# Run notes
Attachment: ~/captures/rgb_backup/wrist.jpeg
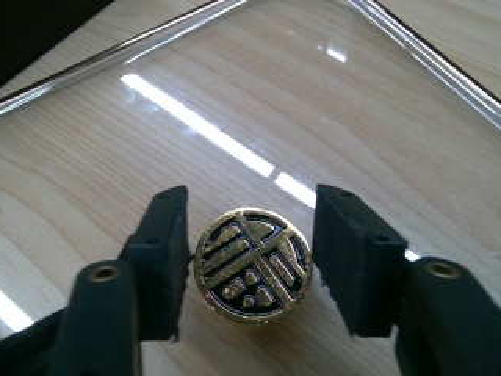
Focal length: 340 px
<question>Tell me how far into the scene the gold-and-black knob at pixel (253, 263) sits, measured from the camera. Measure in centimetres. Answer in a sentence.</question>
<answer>Relative to the camera, the gold-and-black knob at pixel (253, 263) sits at a depth of 8.8 cm.</answer>
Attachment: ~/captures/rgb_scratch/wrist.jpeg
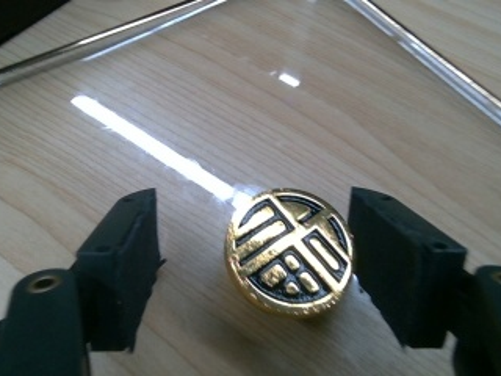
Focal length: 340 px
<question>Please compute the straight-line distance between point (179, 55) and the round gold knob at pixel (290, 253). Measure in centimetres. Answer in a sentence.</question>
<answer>Measured in 3D, the distance from point (179, 55) to the round gold knob at pixel (290, 253) is 11.0 cm.</answer>
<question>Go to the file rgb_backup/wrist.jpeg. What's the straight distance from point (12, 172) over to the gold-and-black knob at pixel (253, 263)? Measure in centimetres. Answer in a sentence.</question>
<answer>Measured in 3D, the distance from point (12, 172) to the gold-and-black knob at pixel (253, 263) is 11.5 cm.</answer>
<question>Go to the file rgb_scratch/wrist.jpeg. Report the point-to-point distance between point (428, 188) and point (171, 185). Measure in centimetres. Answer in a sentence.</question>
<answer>Point (171, 185) lies at a distance from point (428, 188) of about 9.8 cm.</answer>
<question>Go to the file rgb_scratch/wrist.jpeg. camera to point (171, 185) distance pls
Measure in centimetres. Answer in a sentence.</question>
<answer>From the lens, point (171, 185) is about 12.2 cm away.</answer>
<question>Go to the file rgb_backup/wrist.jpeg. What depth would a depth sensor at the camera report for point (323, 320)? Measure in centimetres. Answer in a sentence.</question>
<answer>The distance from the camera to point (323, 320) is 11.6 cm.</answer>
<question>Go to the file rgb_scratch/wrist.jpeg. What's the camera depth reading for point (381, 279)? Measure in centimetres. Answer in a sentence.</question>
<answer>The camera sees point (381, 279) at a depth of 8.1 cm.</answer>
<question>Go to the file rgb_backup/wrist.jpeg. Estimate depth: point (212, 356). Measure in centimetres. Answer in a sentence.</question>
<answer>Measured from the camera, point (212, 356) is 11.0 cm away.</answer>
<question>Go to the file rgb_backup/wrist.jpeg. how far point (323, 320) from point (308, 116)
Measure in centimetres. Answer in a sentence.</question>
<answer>The distance from point (323, 320) to point (308, 116) is 8.4 cm.</answer>
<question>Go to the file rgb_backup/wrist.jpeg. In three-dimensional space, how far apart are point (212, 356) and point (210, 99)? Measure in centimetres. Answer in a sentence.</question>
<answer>The Euclidean distance from point (212, 356) to point (210, 99) measures 10.6 cm.</answer>
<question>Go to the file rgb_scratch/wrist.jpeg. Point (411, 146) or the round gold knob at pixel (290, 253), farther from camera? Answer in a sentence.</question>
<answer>Between point (411, 146) and the round gold knob at pixel (290, 253), the more distant from the lens is point (411, 146).</answer>
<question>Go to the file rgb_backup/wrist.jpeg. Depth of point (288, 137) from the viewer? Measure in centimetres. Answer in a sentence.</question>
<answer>From the lens, point (288, 137) is about 14.7 cm away.</answer>
